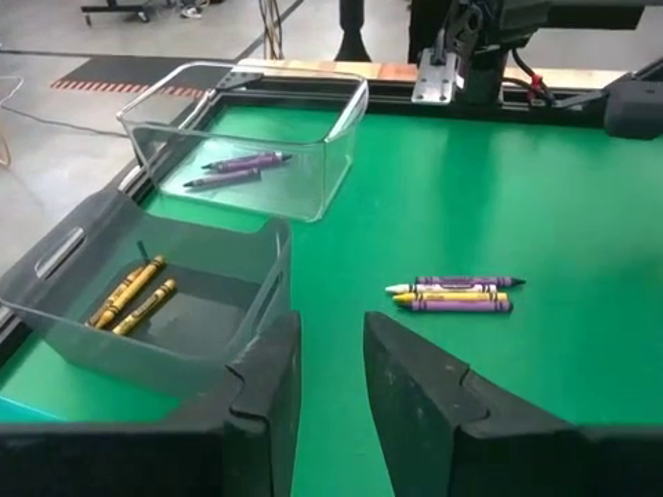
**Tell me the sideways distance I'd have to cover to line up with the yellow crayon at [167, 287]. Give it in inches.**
4.9 inches left

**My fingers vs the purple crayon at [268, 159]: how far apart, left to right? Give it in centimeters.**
3.4 centimeters left

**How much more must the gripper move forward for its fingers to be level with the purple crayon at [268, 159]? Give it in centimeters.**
about 33.0 centimeters

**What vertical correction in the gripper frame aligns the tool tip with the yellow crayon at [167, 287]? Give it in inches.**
4.5 inches down

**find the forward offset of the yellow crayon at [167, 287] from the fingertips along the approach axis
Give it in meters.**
about 0.273 meters

